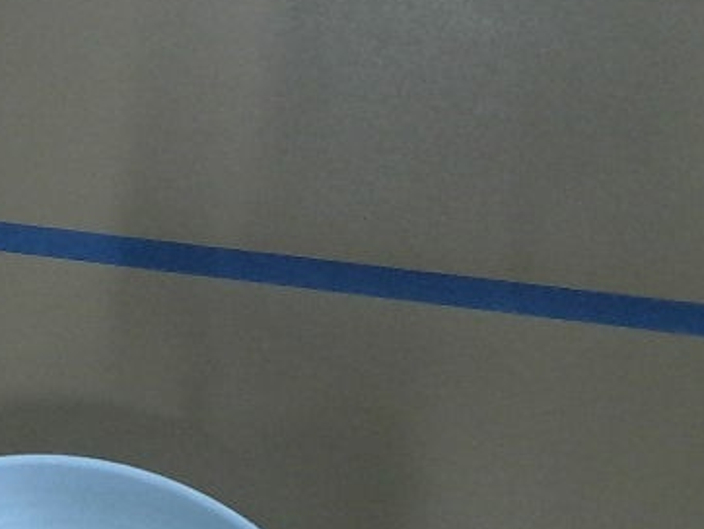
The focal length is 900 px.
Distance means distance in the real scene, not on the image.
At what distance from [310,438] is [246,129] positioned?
103mm

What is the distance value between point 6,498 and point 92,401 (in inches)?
1.61

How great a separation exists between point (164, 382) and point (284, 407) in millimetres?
41

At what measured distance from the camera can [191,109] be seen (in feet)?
0.97

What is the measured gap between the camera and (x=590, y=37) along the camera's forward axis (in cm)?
29.9

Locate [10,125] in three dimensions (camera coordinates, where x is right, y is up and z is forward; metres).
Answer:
(-0.115, 0.047, 0.296)

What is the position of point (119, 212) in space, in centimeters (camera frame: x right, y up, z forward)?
(-7.7, 1.7, 29.3)

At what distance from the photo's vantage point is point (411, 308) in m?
0.29

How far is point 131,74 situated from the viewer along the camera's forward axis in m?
0.30

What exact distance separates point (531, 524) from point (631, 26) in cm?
16.0

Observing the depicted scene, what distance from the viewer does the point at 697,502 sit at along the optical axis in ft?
0.93

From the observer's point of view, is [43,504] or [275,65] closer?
[43,504]

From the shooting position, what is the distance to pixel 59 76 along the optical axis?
29.8 centimetres

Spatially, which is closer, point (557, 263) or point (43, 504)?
point (43, 504)

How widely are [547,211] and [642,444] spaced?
0.257 ft

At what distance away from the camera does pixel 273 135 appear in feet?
0.97

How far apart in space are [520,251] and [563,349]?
1.31 inches

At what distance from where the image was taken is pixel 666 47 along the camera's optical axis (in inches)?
11.77

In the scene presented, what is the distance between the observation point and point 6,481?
266mm

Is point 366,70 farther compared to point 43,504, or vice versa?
point 366,70

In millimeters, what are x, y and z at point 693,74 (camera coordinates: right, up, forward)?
(106, 59, 298)
